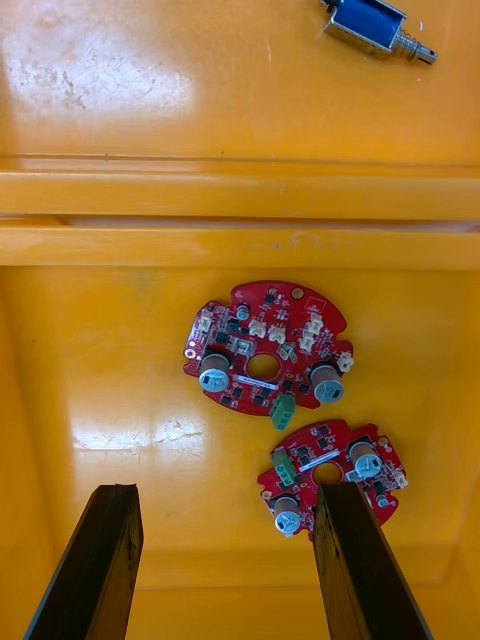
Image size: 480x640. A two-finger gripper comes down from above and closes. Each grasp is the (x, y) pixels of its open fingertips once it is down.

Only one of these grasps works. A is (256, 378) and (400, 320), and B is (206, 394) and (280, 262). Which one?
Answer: B

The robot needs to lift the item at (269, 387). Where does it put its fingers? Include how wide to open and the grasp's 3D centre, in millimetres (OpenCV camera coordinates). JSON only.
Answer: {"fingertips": [[320, 415], [333, 275]], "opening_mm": 88, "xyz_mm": [55, 23, 226]}

